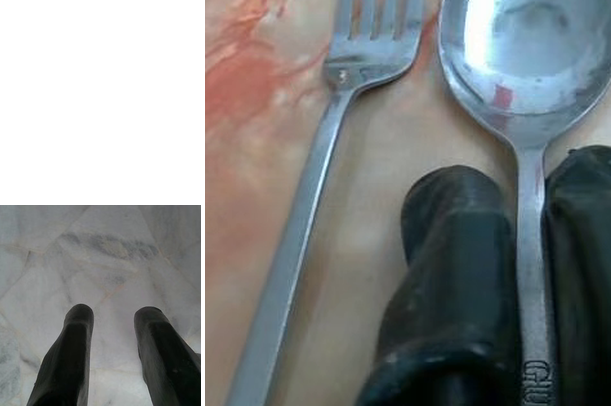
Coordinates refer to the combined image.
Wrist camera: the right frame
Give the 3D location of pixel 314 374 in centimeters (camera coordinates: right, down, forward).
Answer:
(-1.6, 2.9, 8.7)

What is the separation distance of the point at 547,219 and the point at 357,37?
66 mm

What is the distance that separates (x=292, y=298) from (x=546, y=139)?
6.3 centimetres

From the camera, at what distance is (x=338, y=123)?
0.382ft

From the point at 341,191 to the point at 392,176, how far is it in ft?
0.04

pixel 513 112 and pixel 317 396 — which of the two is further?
pixel 513 112

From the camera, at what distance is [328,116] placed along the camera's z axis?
0.390 ft

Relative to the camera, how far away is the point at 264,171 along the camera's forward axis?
4.56 inches

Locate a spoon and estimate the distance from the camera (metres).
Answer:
(531,32), 0.123 metres

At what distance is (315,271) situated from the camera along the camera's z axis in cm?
9.8

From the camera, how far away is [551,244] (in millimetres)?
98

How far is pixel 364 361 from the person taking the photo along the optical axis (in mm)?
86

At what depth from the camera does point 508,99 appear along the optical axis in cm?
12.1

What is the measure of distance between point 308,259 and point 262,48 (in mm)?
67

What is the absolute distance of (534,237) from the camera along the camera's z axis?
4.01 inches

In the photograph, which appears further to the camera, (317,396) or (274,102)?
(274,102)

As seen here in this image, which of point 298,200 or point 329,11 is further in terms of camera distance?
point 329,11

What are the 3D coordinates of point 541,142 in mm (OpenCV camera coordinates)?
(30, -13, 113)
